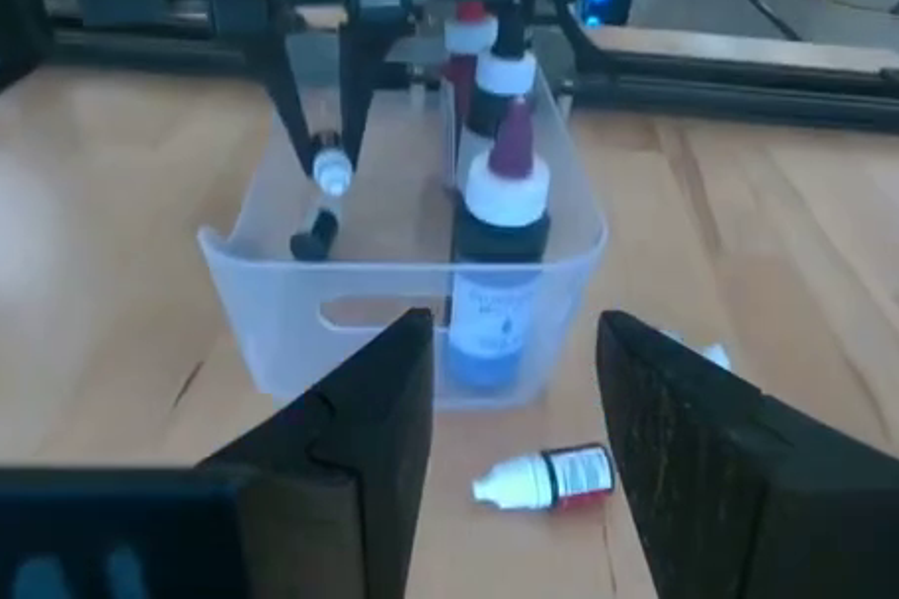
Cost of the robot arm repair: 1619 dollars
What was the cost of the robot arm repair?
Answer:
The robot arm repair cost 1619 dollars.
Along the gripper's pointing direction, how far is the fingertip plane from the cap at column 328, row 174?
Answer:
19.6 cm more.
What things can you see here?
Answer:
I can see dark gripper jaws, a translucent bin, several large and small bottles, another gripper holding something small, and a wooden surface.
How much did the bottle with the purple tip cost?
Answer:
I can't tell from the photo what that bottle cost.
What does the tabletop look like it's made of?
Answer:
It looks like it's made of wood.
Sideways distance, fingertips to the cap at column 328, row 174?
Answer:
About 7.5 cm to the left, I think.
